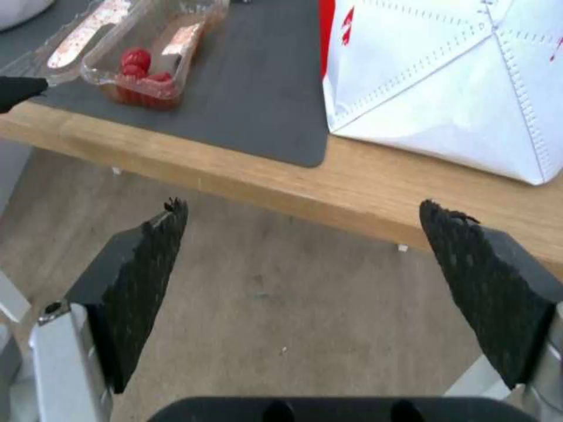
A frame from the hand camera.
Is the surface at <451, 182> less than 130 millimeters away from where the picture was taken? Reply YES or NO.
Answer: NO
Which is nearer in depth, the surface at <549, 356> or the surface at <199, 334>?
Answer: the surface at <549, 356>
What's the distance from my viewpoint to the surface at <407, 333>?
Answer: 994 millimeters, roughly.
How far off is the surface at <290, 296> from the surface at <471, 350>?
Answer: approx 643 millimeters
Roughly how far is the surface at <451, 182> from the surface at <486, 38> in the actual scene?
Answer: 96 millimeters or so.
